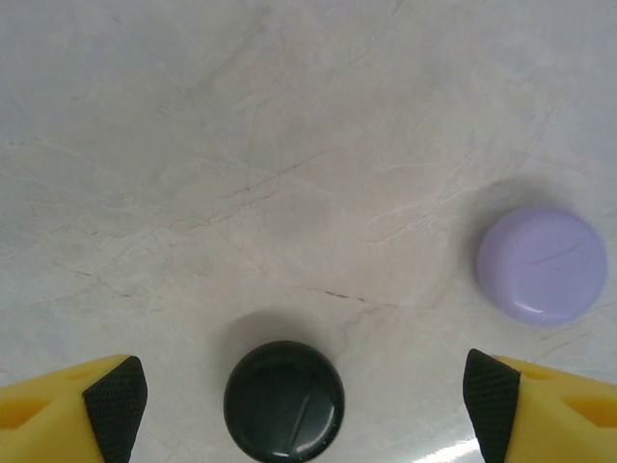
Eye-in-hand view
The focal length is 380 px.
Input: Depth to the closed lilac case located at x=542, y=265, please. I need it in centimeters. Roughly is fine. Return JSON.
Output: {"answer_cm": 15}
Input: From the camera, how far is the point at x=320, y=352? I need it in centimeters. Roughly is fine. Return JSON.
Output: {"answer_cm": 17}
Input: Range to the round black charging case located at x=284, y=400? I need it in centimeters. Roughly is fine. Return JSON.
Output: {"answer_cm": 15}
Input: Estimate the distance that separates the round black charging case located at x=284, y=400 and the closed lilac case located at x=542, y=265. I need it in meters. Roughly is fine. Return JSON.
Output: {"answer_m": 0.12}
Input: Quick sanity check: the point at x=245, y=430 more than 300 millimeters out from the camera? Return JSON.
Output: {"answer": false}
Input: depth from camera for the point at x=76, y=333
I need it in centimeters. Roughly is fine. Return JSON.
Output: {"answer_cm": 16}
